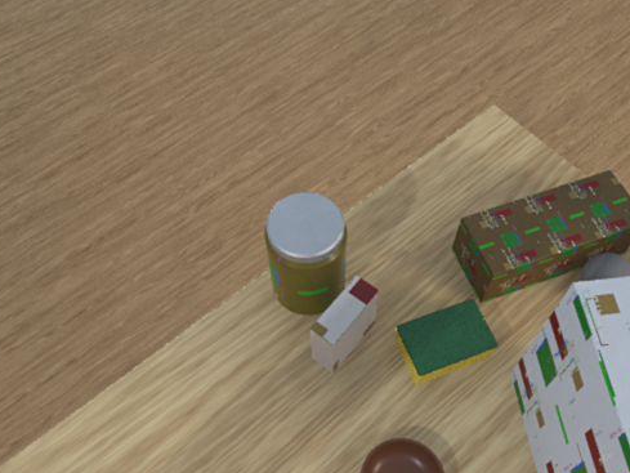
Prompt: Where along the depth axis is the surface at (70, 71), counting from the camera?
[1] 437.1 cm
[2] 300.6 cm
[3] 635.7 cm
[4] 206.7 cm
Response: 4

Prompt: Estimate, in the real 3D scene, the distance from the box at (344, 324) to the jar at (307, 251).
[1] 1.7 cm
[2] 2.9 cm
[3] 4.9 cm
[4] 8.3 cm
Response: 4

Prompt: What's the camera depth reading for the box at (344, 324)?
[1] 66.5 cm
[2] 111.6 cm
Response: 1

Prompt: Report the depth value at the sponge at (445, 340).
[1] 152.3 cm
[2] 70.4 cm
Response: 2

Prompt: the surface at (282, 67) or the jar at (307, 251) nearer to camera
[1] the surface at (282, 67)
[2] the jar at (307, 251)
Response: 2

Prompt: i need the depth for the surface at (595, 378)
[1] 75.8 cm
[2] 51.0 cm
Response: 2

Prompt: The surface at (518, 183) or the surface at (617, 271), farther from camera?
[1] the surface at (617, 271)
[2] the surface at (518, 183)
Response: 2

